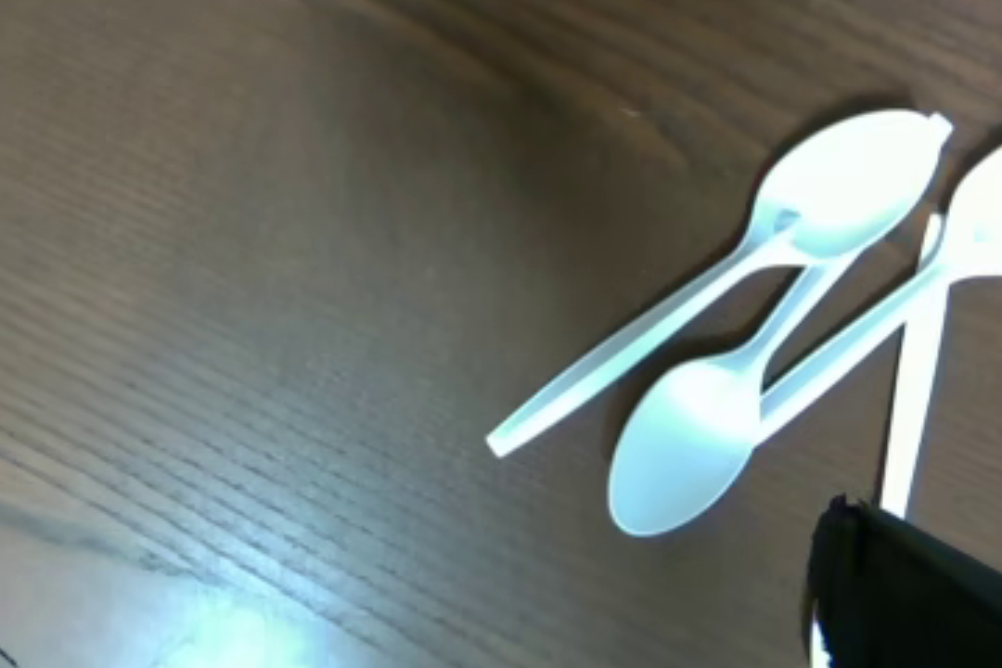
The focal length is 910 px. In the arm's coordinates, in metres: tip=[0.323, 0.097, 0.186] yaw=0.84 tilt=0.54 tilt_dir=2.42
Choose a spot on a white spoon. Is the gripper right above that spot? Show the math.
White spoon: at (847, 185)
Spot straight below the gripper: (376, 388)
Error right in the picture: about 0.150 m
Error up in the picture: about 0.066 m
Picture right, in the arm's axes = (cos(yaw), sin(yaw)) = (cos(0.84), sin(0.84)) = (0.667, 0.745)
Picture up, in the arm's axes = (-sin(yaw), cos(yaw)) = (-0.745, 0.667)
Move = error right * picture right + error up * picture up = 0.150 * (0.667, 0.745) + 0.066 * (-0.745, 0.667) = (0.051, 0.156) m
New position = tip + move = (0.323, 0.097) + (0.051, 0.156) = (0.374, 0.253) m
Length of the move = sqrt(0.051^2 + 0.156^2) = 0.164 m
Lined up (within 0.02 m)? 0.164 >= 0.02, so no
